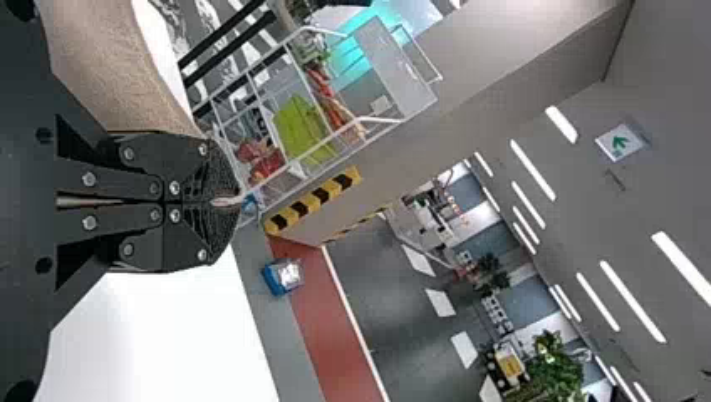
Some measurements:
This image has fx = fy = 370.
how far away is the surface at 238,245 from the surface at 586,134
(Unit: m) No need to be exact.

About 3.44 meters

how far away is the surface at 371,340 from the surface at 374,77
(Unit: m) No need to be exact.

About 2.25 meters

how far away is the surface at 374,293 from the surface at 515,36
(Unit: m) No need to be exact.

About 2.85 meters

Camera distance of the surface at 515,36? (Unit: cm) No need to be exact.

About 228 centimeters

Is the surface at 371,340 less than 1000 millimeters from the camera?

Nope

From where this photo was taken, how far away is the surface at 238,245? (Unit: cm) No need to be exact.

About 226 centimeters

